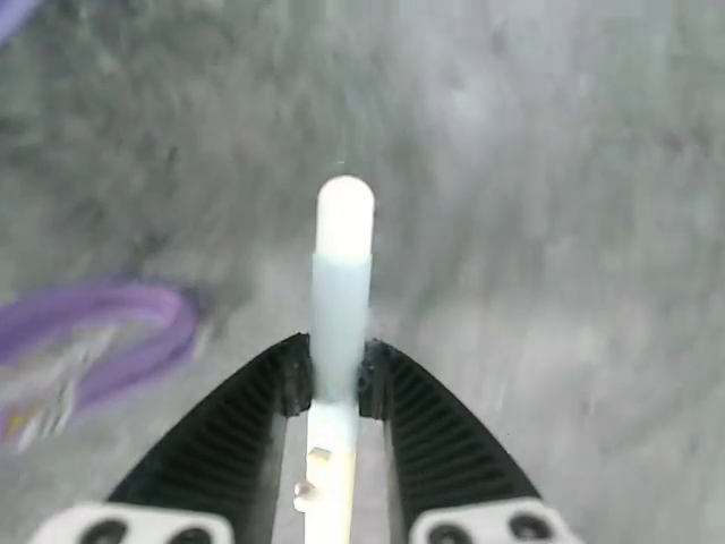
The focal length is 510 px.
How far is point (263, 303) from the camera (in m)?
0.151
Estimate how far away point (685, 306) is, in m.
0.149
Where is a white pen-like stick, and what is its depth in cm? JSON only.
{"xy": [346, 201], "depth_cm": 10.6}
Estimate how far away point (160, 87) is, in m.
0.122
